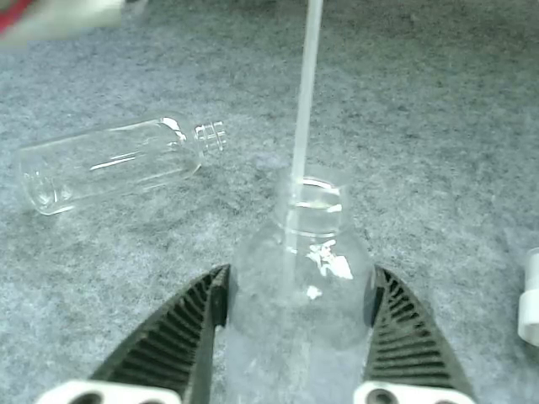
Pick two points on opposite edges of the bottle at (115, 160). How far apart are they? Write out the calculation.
Real span ≈ 13.2 cm
Opposite edges: (22, 184), (225, 133)
Apparent span = √((225 - 22)² + (184 - 133)²) = 209 px
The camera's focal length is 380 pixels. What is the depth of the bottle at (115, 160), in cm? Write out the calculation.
Depth = focal length × real span / apparent span = 380 × 13.2 / 209 = 24.0 cm
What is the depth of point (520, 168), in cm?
22.3
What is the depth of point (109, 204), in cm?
22.7
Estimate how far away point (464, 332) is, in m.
0.169
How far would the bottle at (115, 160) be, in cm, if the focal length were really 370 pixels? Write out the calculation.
Depth = focal length × real span / apparent span = 370 × 13.2 / 209 = 23.4 cm
